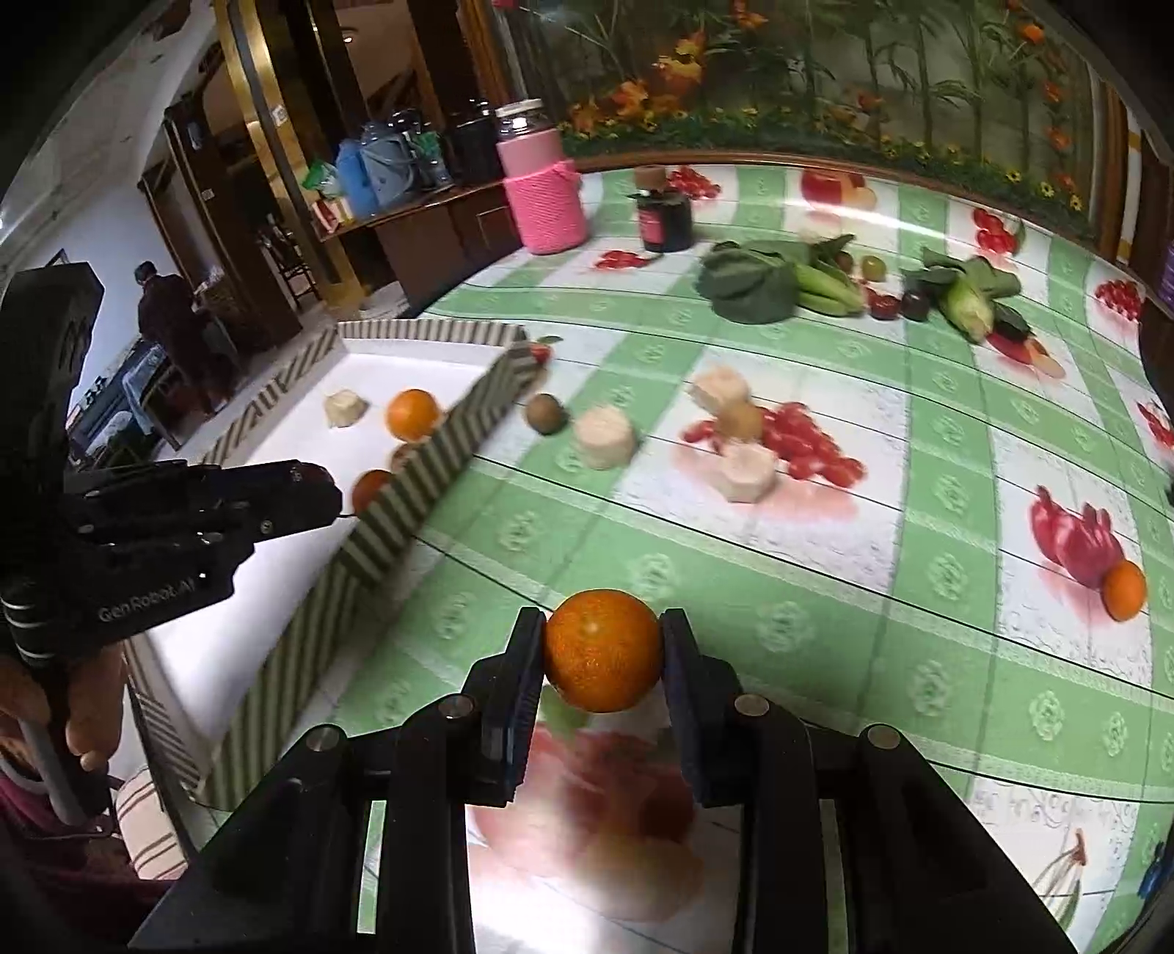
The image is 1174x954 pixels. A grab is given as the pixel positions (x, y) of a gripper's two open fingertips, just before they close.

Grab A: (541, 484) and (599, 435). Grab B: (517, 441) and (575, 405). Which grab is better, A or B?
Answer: B

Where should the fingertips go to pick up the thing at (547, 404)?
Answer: [[515, 444], [576, 402]]

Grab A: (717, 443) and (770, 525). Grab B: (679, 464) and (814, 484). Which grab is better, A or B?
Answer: B

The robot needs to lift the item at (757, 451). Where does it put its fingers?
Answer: [[694, 477], [795, 488]]

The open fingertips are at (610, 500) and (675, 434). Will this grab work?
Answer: No

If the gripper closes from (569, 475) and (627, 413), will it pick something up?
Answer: Yes

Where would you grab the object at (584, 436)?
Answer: [[560, 456], [655, 433]]

